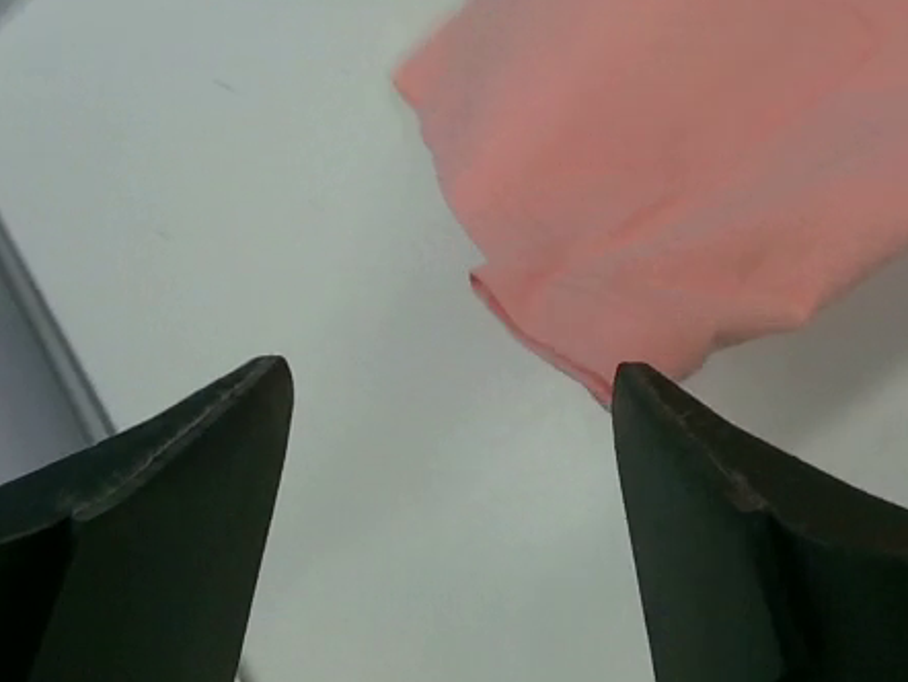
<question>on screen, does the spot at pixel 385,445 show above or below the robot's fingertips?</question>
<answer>Below.</answer>
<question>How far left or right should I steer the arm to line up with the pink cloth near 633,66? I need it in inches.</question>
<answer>Right 3.3 inches.</answer>
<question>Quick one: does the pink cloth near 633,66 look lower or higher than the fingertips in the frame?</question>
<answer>Higher.</answer>
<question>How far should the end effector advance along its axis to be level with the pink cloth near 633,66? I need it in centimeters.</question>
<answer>27.2 centimeters.</answer>
